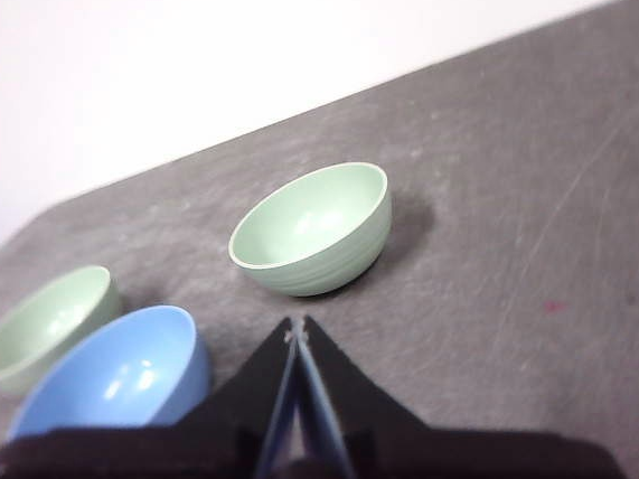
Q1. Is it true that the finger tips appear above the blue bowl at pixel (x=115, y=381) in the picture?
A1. Yes.

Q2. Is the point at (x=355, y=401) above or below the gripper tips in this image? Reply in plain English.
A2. In the image, the point at (x=355, y=401) is below the gripper tips.

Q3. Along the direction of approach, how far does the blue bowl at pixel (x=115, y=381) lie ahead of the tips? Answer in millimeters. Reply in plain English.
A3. Looking down the gripper's axis, the fingertips are behind the blue bowl at pixel (x=115, y=381) by 203 mm.

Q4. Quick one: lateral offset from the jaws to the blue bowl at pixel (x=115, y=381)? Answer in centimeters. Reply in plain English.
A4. Measured sideways from the fingers, the position of the blue bowl at pixel (x=115, y=381) is 13.8 cm to the left.

